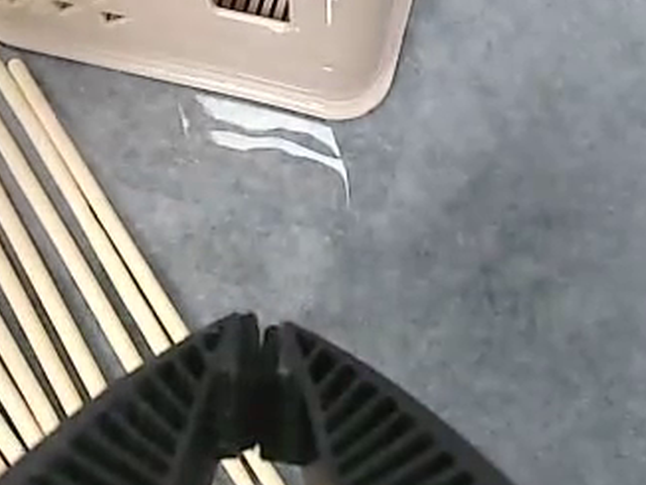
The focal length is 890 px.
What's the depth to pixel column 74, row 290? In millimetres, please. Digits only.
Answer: 285
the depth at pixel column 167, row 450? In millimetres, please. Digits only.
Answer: 107
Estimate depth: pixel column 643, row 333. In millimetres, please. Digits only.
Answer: 277
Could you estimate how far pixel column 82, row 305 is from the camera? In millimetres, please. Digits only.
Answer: 284
